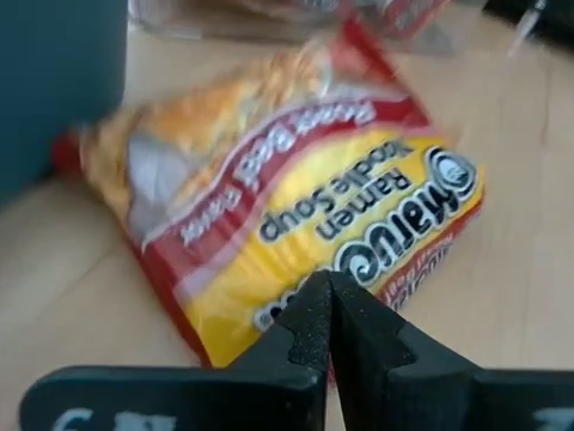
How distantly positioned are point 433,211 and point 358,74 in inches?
2.54

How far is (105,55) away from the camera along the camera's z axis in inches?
5.10

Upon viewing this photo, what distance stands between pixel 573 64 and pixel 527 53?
4.1 cm

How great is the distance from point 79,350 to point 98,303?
0.015 meters

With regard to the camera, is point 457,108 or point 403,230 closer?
point 403,230

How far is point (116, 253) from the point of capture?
136mm

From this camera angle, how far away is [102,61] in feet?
0.427

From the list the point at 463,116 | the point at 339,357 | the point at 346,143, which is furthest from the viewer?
the point at 463,116

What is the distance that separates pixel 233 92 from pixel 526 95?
0.773 feet

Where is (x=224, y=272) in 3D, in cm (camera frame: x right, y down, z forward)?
(-1.8, 1.7, 11.4)

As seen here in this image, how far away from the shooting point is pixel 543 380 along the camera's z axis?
0.034m

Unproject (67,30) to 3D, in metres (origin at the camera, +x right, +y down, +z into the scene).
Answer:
(-0.062, -0.053, 0.110)

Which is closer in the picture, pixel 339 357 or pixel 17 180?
pixel 339 357

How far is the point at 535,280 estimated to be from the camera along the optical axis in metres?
0.164

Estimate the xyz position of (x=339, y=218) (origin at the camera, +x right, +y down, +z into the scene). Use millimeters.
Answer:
(16, 1, 122)

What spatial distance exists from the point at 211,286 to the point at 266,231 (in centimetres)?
2.3

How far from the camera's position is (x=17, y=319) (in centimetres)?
11.6

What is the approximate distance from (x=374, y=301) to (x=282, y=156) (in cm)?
6.2

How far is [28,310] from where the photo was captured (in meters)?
0.118

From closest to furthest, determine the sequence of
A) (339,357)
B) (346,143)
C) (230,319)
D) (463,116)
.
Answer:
(339,357) < (230,319) < (346,143) < (463,116)

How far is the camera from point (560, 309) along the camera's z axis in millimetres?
156

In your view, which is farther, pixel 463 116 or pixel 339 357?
pixel 463 116

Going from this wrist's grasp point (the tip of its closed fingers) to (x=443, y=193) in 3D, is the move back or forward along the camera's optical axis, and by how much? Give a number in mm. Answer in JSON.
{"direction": "forward", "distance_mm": 24}

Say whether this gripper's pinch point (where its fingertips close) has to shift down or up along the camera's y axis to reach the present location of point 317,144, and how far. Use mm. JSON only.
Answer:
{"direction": "up", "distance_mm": 45}

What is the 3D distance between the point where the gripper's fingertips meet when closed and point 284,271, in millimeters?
13

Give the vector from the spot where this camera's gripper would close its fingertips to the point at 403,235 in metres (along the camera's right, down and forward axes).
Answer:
(0.027, -0.014, 0.015)

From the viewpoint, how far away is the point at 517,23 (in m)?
0.356
